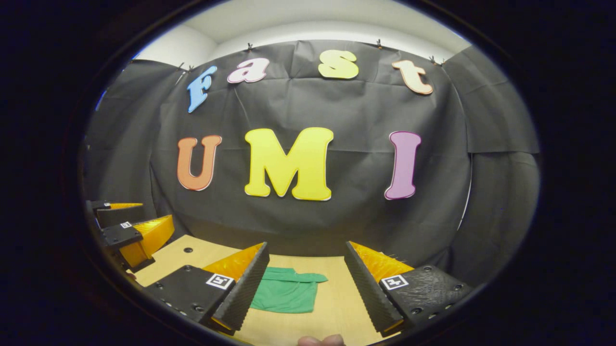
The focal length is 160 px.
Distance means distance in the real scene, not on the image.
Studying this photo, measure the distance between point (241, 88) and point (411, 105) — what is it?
711 millimetres

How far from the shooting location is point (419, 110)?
1.453 ft

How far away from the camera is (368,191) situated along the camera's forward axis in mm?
516

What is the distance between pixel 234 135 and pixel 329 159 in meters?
0.383

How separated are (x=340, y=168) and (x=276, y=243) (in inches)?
16.89

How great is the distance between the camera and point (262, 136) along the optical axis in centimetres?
51.9

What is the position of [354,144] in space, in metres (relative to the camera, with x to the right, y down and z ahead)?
(0.156, -0.126, 0.495)

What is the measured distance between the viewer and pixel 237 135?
537 mm

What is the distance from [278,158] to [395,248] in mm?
668

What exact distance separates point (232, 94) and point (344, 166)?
1.923 feet

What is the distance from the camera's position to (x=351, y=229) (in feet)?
1.796

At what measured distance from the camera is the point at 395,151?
483 millimetres

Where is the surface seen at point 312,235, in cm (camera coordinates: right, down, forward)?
(1.6, 25.7, 55.9)

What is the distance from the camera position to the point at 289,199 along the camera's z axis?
54.6cm

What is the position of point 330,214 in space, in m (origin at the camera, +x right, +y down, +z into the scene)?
(0.080, 0.155, 0.540)

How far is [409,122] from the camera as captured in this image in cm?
45.7

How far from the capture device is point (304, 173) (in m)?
0.524

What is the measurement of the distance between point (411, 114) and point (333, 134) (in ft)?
1.112
